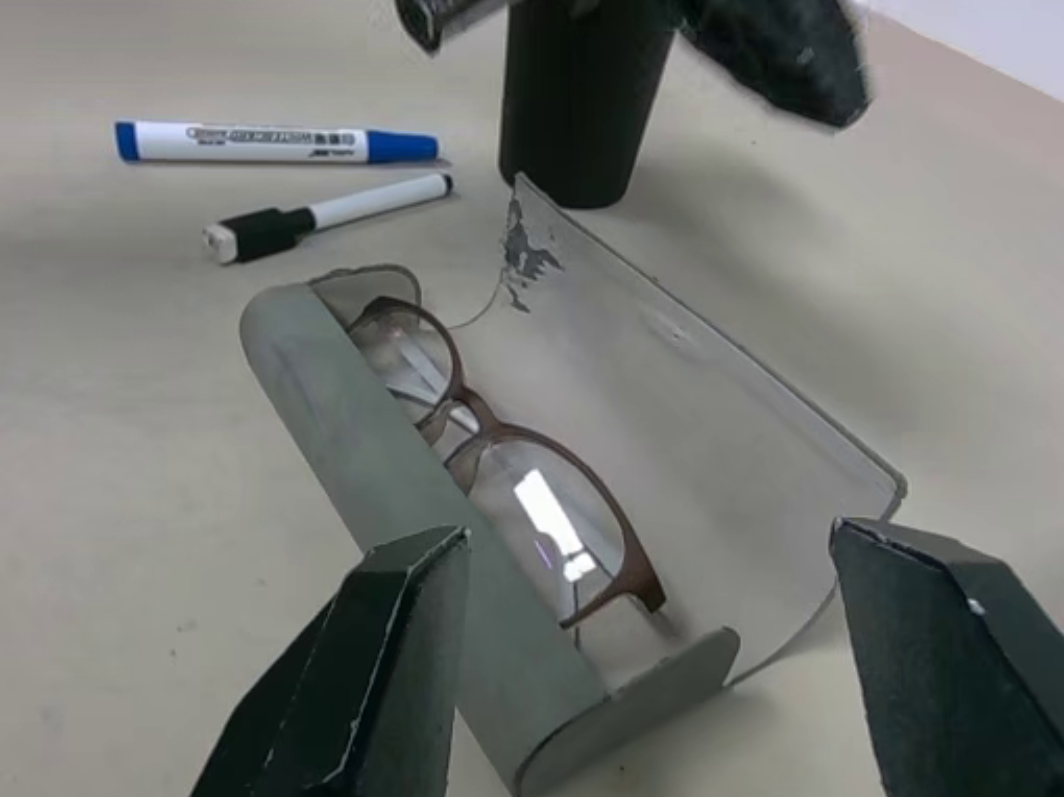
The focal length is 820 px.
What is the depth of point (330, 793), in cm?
6.1
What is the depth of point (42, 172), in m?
0.299
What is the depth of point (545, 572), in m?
0.192
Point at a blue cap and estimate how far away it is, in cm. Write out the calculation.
Position in the image: (389, 147)
Edge pixels: (368, 147), (437, 147)
Apparent span = 437 − 368 = 69 px
Real span ≈ 2.9 cm
Depth = focal length × real span / apparent span = 820 × 2.9 / 69 = 34.5 cm
